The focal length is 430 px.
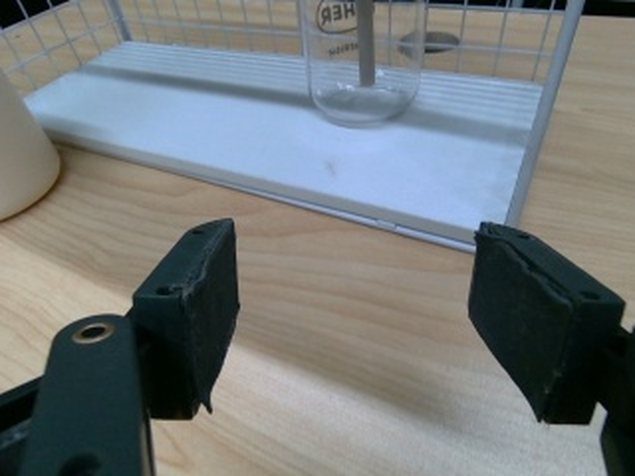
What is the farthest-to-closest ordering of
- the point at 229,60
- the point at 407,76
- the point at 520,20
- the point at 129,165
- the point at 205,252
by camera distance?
the point at 520,20 > the point at 229,60 > the point at 129,165 > the point at 407,76 > the point at 205,252

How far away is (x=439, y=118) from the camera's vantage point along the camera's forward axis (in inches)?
10.56

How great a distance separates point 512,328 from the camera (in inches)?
3.41

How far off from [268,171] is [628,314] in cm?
18.6

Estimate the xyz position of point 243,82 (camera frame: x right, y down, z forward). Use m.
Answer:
(-0.058, -0.121, 0.333)

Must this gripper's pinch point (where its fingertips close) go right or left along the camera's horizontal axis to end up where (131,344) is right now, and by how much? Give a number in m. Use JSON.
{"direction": "left", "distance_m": 0.037}

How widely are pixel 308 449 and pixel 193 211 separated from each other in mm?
154

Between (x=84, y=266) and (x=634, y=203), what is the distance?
29.3 cm

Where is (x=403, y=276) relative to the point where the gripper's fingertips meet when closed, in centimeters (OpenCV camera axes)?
(3.2, 1.2, 9.3)

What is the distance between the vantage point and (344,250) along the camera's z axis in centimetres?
22.1

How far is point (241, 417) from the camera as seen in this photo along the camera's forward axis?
167mm

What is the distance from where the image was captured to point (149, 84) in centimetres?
35.2

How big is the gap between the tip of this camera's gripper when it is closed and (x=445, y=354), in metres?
0.087

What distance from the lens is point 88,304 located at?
0.706ft

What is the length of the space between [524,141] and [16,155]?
0.300 m

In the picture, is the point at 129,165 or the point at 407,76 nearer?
the point at 407,76

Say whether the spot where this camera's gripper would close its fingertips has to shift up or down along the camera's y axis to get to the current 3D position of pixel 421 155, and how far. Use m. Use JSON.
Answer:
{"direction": "up", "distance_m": 0.053}

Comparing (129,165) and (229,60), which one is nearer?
(129,165)

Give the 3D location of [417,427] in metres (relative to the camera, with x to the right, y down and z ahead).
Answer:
(0.037, 0.069, 0.157)

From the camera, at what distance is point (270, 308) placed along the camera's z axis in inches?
7.92

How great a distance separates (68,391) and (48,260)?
0.720ft

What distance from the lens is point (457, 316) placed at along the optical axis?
187 mm

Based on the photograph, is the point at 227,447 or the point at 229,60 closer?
the point at 227,447

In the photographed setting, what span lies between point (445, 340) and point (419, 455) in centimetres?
4.8

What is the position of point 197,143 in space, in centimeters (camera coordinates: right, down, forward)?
(-7.8, -6.1, 27.9)

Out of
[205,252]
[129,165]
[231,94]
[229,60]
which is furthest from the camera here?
[229,60]

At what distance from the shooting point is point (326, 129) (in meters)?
0.272
